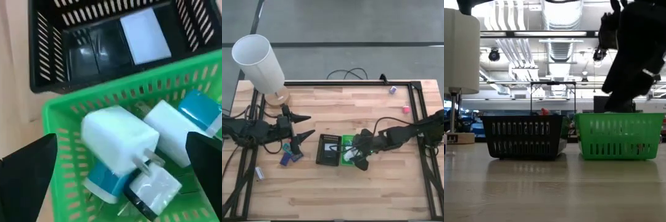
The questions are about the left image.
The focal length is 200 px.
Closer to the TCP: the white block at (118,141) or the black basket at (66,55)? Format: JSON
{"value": "white block"}
